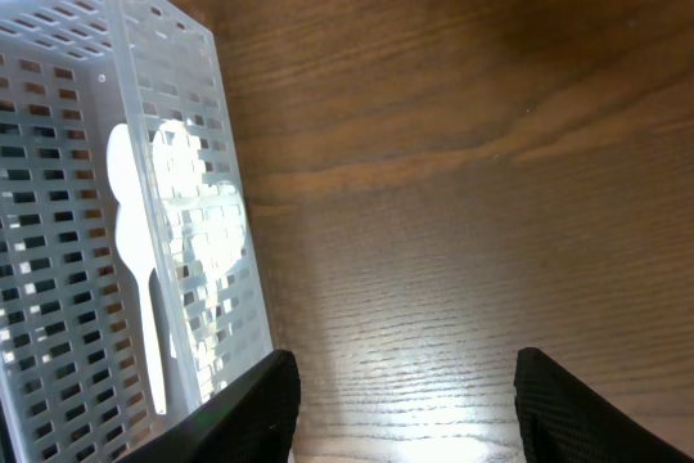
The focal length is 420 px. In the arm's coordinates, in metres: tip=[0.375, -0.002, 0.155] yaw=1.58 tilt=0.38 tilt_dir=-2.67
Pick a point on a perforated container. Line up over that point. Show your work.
Perforated container: at (62, 46)
Where the gripper would land: (449, 262)
Error right in the picture ≈ -0.246 m
Error up in the picture ≈ 0.135 m
Picture right, in the arm's axes = (cos(yaw), sin(yaw)) = (cos(1.58), sin(1.58)) = (-0.009, 1.000)
Picture up, in the arm's axes = (-sin(yaw), cos(yaw)) = (-1.000, -0.009)
Move = error right × picture right + error up × picture up = -0.246 × (-0.009, 1.000) + 0.135 × (-1.000, -0.009) = (-0.133, -0.247) m
New position = tip + move = (0.375, -0.002) + (-0.133, -0.247) = (0.242, -0.249) m
Distance to move = √((-0.133)² + (-0.247)²) = 0.281 m
Already lined up (within 0.02 m)? 0.281 ≥ 0.02, so no
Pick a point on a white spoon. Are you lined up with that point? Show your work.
White spoon: at (134, 239)
Where the gripper would land: (449, 262)
Error right in the picture ≈ -0.220 m
Error up in the picture ≈ 0.010 m
Picture right, in the arm's axes = (cos(yaw), sin(yaw)) = (cos(1.58), sin(1.58)) = (-0.009, 1.000)
Picture up, in the arm's axes = (-sin(yaw), cos(yaw)) = (-1.000, -0.009)
Move = error right × picture right + error up × picture up = -0.220 × (-0.009, 1.000) + 0.010 × (-1.000, -0.009) = (-0.008, -0.220) m
New position = tip + move = (0.375, -0.002) + (-0.008, -0.220) = (0.367, -0.222) m
Distance to move = √((-0.008)² + (-0.220)²) = 0.220 m
Lined up (within 0.02 m)? 0.220 ≥ 0.02, so no
